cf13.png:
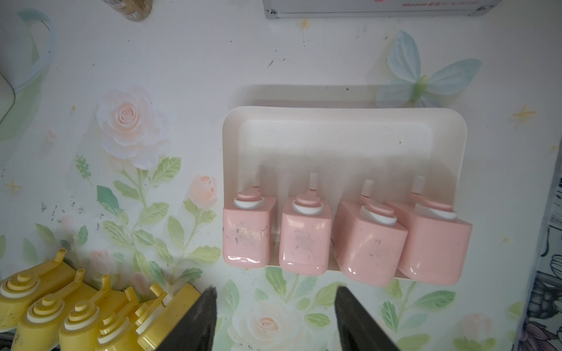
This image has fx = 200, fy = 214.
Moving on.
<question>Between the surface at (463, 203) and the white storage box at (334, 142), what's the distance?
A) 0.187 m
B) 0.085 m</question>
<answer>A) 0.187 m</answer>
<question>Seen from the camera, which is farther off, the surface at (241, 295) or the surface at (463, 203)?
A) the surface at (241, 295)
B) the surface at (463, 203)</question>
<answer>A) the surface at (241, 295)</answer>
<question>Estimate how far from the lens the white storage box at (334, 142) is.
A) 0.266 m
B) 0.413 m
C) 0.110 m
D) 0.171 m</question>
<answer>A) 0.266 m</answer>
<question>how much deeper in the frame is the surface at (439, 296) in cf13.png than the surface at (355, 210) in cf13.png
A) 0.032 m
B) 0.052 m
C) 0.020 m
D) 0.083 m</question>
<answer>B) 0.052 m</answer>
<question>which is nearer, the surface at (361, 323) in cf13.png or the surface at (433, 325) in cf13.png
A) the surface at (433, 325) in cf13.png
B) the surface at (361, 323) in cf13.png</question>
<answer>B) the surface at (361, 323) in cf13.png</answer>
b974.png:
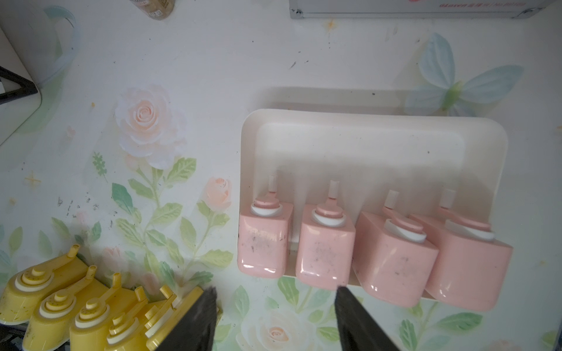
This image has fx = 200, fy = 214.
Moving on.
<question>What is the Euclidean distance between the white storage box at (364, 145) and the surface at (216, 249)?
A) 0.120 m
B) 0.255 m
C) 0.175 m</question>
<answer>B) 0.255 m</answer>
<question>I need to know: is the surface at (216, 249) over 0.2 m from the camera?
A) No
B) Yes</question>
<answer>B) Yes</answer>
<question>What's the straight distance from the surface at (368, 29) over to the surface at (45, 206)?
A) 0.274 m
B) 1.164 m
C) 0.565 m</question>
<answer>C) 0.565 m</answer>
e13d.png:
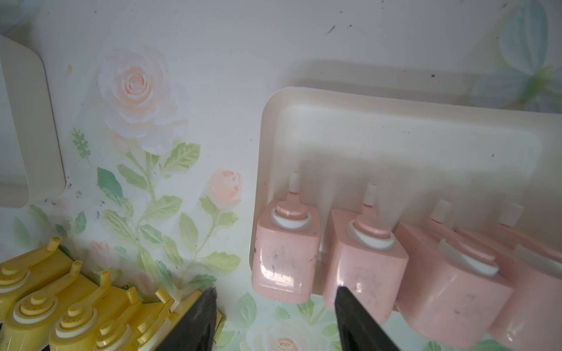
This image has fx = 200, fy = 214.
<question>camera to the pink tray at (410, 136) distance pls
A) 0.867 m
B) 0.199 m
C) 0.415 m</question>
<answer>B) 0.199 m</answer>
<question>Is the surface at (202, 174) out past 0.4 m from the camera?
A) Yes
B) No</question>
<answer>B) No</answer>
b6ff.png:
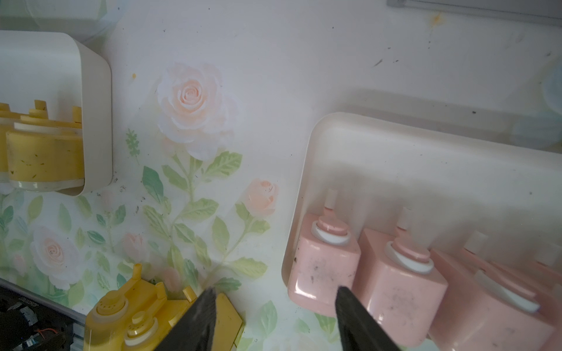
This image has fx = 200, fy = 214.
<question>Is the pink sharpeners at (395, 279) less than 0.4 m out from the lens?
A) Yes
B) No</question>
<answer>A) Yes</answer>
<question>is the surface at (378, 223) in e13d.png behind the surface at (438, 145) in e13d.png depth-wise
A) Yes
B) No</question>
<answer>B) No</answer>
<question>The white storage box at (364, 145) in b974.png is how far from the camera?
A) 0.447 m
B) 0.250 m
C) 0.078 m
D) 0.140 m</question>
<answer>B) 0.250 m</answer>
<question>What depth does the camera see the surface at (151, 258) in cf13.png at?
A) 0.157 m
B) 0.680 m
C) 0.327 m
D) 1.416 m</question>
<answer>C) 0.327 m</answer>
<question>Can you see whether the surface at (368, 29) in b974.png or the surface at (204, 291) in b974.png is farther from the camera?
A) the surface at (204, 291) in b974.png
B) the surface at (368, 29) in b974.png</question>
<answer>A) the surface at (204, 291) in b974.png</answer>
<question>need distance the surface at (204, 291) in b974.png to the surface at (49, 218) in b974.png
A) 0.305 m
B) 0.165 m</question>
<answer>A) 0.305 m</answer>
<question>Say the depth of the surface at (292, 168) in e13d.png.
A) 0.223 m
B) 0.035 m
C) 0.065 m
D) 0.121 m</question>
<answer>A) 0.223 m</answer>
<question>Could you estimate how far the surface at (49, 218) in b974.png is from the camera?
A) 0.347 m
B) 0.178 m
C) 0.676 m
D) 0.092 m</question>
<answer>A) 0.347 m</answer>
